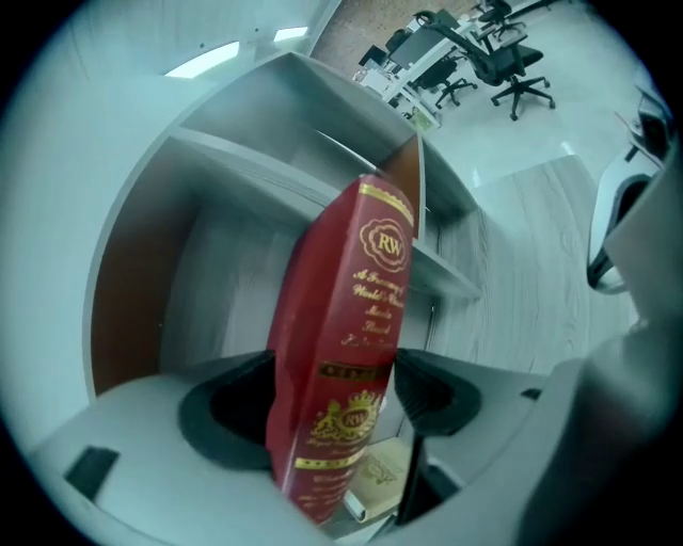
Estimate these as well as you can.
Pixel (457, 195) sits 34.0 cm from the camera.
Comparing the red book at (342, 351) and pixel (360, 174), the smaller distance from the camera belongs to the red book at (342, 351).
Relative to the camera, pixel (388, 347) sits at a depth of 7.3 cm.
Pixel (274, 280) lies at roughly 22.0 cm from the camera.
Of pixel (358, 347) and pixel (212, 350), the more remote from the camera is pixel (212, 350).
